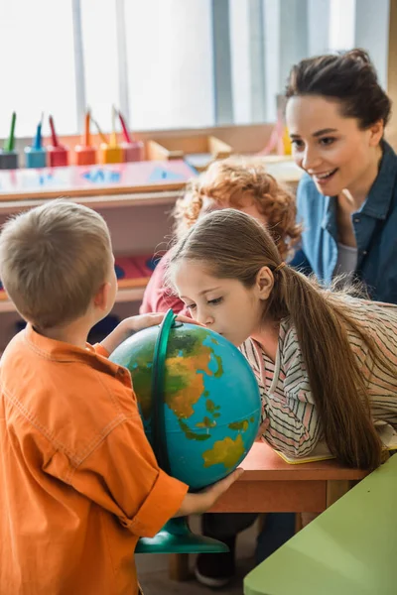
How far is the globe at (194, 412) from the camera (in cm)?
228.3
